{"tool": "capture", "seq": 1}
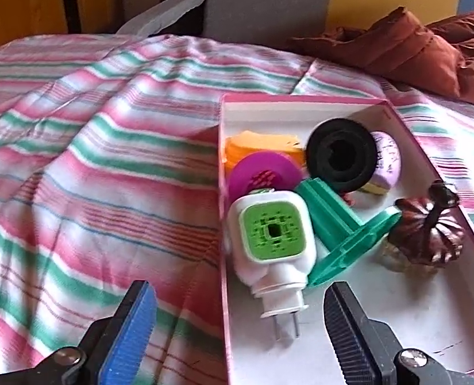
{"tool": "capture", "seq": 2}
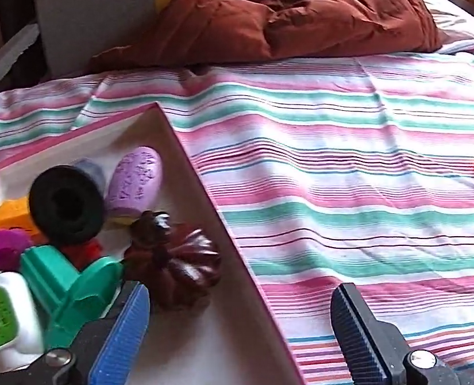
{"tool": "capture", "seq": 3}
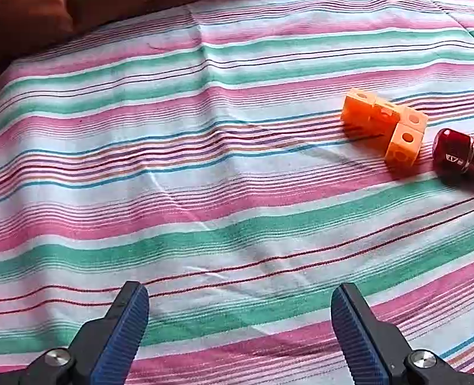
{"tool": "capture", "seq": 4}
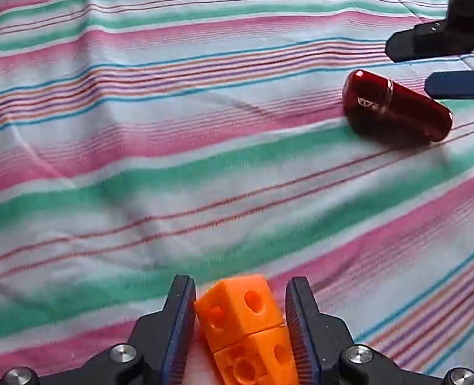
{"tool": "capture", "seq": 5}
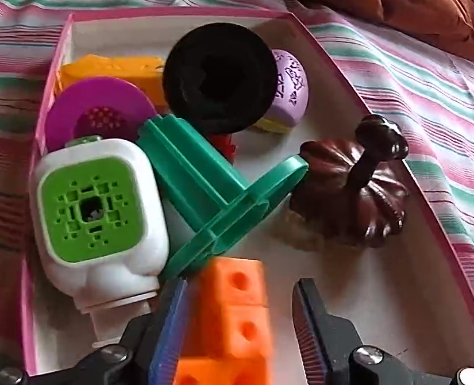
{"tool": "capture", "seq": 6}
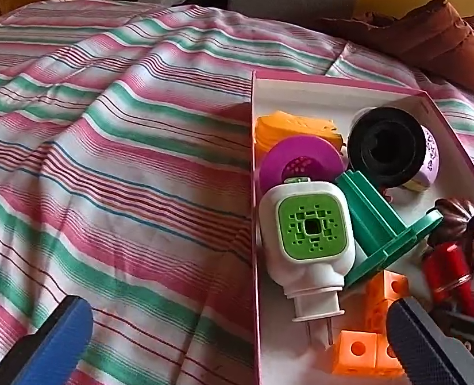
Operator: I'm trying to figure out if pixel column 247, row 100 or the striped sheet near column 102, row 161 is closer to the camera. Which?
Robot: the striped sheet near column 102, row 161
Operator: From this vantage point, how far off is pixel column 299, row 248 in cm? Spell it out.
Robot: eighteen centimetres
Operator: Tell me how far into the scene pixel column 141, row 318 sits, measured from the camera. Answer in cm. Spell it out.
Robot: nineteen centimetres
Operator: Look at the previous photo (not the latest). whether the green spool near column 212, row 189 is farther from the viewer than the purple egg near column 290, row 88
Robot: no
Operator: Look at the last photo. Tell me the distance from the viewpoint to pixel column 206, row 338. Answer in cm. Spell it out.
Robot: eighteen centimetres
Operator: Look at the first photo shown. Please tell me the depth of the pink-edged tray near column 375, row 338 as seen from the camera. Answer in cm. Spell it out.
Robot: eight centimetres
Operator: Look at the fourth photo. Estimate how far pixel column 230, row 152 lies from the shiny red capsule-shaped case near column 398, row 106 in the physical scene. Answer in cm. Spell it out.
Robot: ten centimetres
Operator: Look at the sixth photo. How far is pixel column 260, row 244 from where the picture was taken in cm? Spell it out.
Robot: twenty-two centimetres
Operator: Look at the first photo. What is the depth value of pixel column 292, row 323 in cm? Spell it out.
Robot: twenty-one centimetres
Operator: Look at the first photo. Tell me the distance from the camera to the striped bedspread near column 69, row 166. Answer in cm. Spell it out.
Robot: thirty-one centimetres
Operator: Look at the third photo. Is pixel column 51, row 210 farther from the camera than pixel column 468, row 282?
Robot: yes
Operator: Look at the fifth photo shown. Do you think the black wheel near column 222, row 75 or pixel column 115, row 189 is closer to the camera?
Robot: pixel column 115, row 189
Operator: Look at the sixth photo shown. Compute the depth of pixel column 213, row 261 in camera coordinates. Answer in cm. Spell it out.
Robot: twenty-two centimetres
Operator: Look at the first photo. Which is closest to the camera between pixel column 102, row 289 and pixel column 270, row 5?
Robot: pixel column 102, row 289
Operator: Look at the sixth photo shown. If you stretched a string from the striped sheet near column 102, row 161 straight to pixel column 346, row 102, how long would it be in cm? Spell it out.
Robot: twenty-four centimetres
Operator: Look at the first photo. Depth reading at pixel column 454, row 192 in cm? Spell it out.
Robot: twenty centimetres
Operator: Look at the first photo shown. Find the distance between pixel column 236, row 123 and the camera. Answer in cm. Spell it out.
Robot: thirty-seven centimetres
